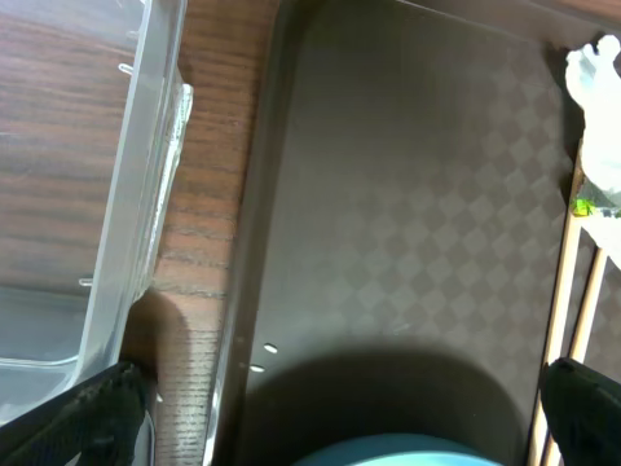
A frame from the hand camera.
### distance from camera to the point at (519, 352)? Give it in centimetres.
Roughly 23.3cm.

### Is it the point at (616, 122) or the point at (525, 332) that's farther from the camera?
It's the point at (525, 332).

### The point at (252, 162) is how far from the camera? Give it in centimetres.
About 20.4cm from the camera.

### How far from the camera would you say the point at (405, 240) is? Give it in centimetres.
I'd estimate 21.8cm.

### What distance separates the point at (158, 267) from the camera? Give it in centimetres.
Its depth is about 20.4cm.

